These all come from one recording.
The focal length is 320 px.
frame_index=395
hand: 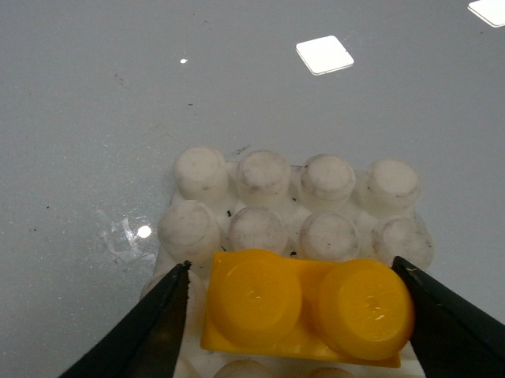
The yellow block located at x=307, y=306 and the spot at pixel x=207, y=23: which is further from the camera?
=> The spot at pixel x=207, y=23 is further away.
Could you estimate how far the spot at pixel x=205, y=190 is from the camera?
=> I'd estimate 5.8 inches.
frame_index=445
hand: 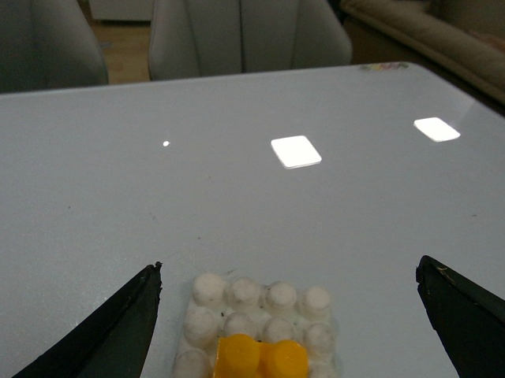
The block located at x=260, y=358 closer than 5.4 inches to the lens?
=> No
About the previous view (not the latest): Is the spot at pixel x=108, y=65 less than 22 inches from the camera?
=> Yes
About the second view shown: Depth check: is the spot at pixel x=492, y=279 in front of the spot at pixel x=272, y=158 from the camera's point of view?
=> Yes
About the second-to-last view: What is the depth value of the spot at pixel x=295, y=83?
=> The camera is 8.8 inches from the spot at pixel x=295, y=83.
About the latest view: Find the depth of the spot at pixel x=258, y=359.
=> Its depth is about 7.7 inches.
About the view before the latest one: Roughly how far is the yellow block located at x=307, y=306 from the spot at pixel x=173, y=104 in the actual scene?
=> That's roughly 6.7 inches.
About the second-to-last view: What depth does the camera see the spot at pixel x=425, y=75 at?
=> Looks like 9.0 inches.
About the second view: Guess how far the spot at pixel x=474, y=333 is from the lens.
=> The spot at pixel x=474, y=333 sits about 3.0 inches away.
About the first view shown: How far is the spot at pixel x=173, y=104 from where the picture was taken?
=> Somewhere near 8.4 inches.
